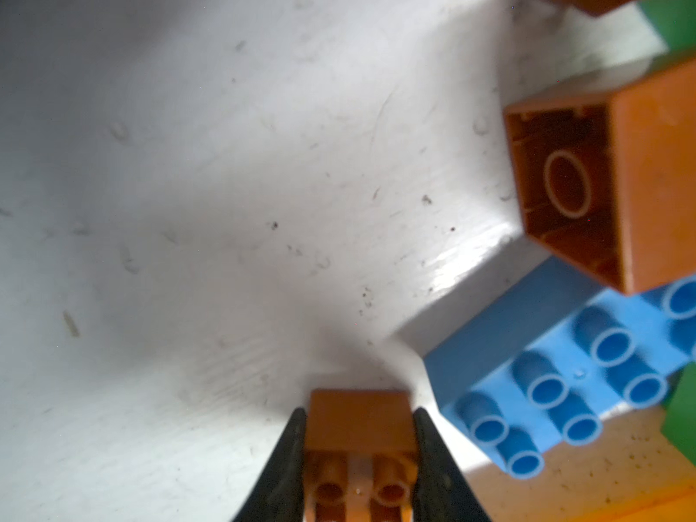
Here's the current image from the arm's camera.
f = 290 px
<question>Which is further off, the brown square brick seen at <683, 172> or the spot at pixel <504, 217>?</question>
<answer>spot at pixel <504, 217></answer>
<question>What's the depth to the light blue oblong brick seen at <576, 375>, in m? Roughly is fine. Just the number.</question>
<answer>0.07</answer>
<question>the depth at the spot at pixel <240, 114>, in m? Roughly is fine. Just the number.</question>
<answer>0.07</answer>
